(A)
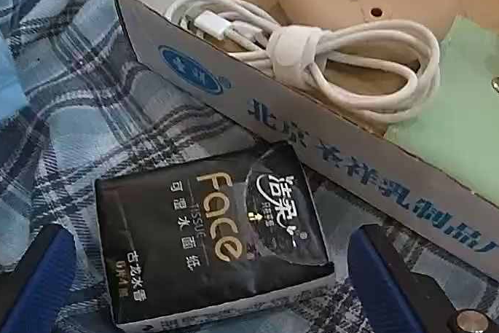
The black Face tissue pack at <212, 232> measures 2.5 inches across.
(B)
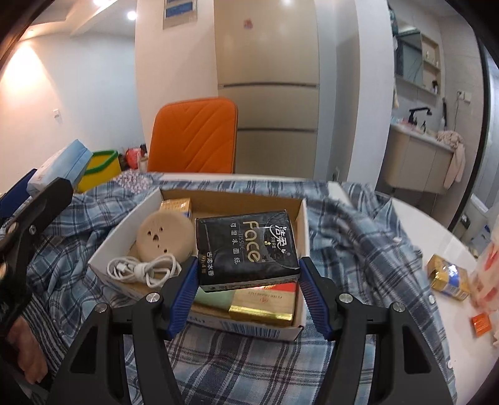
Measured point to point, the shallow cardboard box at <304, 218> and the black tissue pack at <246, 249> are 5.2 inches apart.
